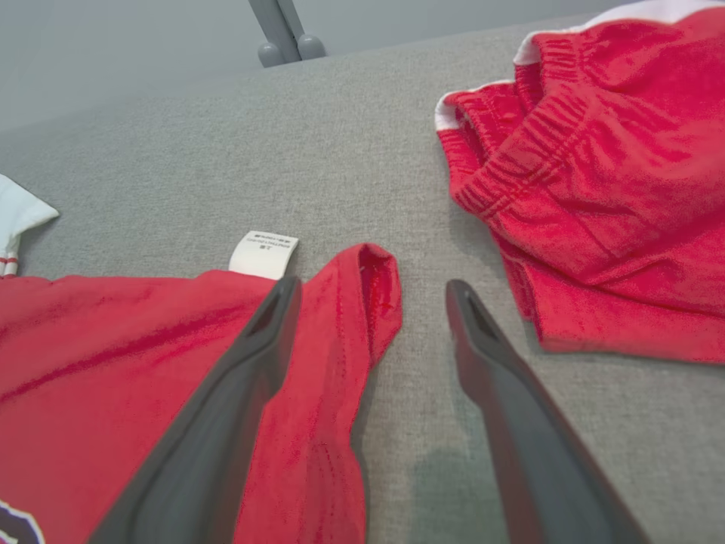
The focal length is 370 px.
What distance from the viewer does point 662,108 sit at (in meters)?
0.144

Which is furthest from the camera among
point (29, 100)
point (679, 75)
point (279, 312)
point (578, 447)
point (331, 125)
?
point (29, 100)

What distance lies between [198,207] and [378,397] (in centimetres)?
16.1

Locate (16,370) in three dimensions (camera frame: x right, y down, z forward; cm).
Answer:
(-17.7, 5.1, 19.0)

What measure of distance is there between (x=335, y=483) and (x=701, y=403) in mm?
131

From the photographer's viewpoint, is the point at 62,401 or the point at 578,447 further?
the point at 62,401

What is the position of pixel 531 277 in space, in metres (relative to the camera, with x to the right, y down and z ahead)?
(0.060, 0.002, 0.130)

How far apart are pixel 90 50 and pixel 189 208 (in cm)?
66.5

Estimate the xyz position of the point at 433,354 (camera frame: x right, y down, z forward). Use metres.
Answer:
(0.029, 0.034, 0.151)

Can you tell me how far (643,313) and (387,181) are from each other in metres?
0.132

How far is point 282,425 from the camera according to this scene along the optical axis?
0.471 ft

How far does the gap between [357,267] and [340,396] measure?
0.169ft

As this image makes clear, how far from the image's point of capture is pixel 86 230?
24.9 cm

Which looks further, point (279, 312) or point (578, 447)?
point (279, 312)

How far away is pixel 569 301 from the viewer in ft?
0.407

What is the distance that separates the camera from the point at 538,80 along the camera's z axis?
16.7 cm

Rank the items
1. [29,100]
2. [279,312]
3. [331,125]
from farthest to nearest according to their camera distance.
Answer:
[29,100] > [331,125] > [279,312]

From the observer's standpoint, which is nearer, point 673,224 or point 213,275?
point 673,224

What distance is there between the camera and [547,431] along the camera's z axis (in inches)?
2.57

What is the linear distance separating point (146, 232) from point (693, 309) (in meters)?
0.269

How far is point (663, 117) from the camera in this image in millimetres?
141

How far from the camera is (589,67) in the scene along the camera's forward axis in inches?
5.74

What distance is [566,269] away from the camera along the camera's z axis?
12.3 centimetres
